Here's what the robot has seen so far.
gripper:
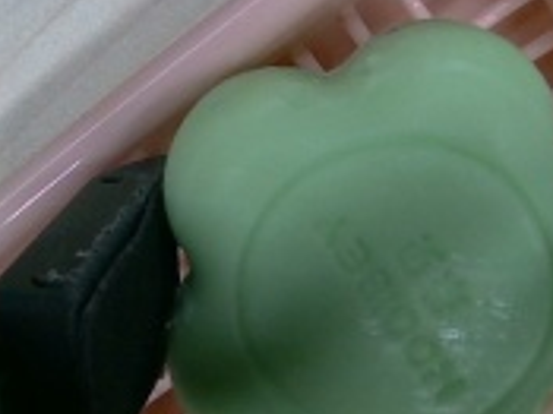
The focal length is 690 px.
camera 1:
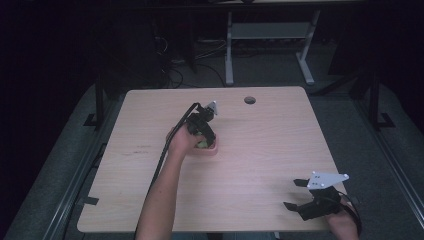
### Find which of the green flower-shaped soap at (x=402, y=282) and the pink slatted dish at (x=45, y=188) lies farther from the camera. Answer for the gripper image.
the pink slatted dish

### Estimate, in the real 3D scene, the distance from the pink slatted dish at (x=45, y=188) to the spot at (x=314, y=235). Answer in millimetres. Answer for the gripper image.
53 mm

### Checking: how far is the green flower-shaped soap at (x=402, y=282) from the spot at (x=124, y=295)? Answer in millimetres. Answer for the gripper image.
30 mm

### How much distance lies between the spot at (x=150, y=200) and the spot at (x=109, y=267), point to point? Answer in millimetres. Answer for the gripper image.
12 mm

